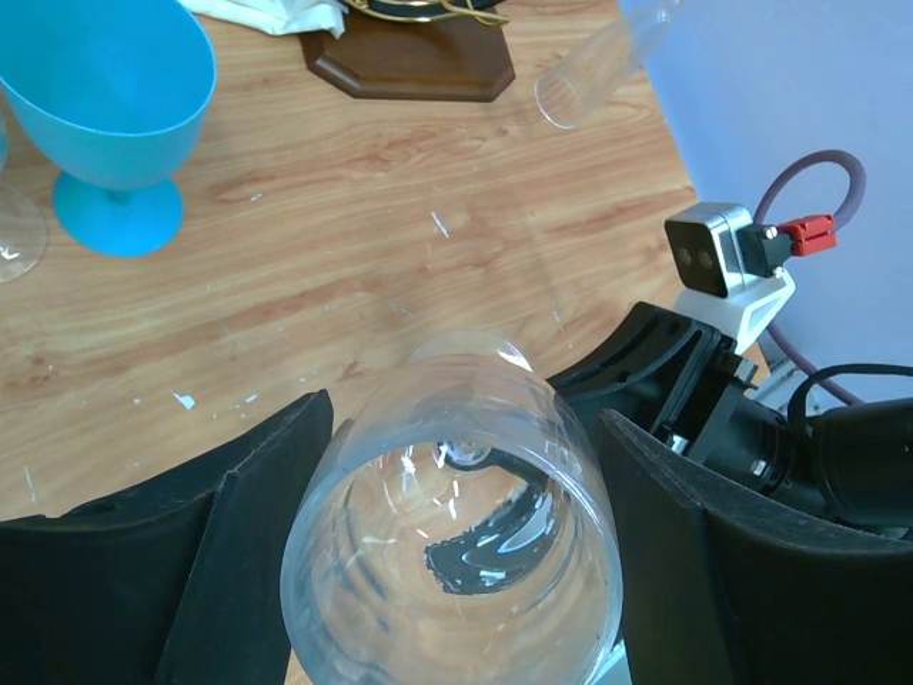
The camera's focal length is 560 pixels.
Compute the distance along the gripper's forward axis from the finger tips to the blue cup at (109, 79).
0.208 meters ahead.

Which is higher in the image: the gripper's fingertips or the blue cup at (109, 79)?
The blue cup at (109, 79) is higher in the image.

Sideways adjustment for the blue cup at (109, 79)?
Estimate: 0.191 meters left.

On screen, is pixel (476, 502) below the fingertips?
Yes.

